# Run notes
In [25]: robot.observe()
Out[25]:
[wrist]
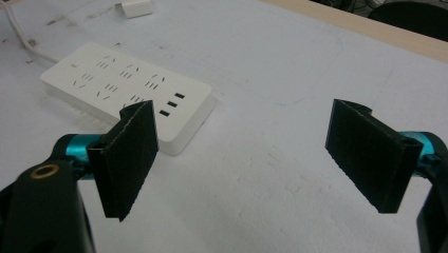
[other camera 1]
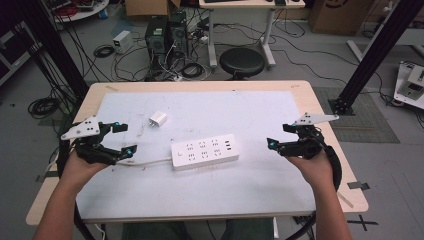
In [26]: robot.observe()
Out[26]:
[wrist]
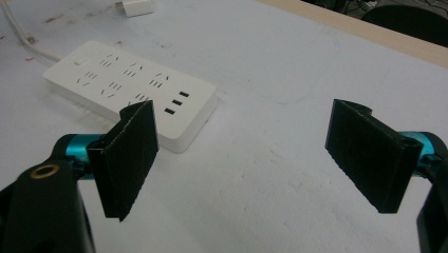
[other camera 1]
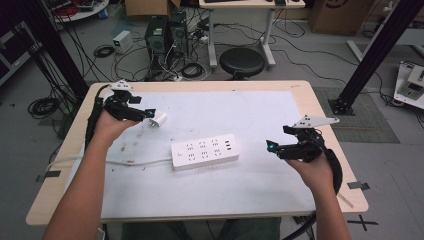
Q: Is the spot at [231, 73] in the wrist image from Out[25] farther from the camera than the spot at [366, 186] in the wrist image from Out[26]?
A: Yes.
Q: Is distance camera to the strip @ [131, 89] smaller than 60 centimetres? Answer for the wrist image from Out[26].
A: Yes.
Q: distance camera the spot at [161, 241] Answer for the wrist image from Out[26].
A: Around 20.0 centimetres.
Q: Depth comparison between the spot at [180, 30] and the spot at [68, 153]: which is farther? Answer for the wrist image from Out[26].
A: The spot at [180, 30].
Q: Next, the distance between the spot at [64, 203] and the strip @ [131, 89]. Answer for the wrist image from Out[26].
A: Around 23.6 centimetres.
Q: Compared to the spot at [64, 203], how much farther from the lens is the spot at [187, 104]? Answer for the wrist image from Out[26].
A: Around 19.9 centimetres.
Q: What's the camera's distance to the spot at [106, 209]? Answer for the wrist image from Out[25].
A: Around 7.6 centimetres.
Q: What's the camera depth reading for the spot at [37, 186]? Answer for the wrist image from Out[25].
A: Around 5.9 centimetres.
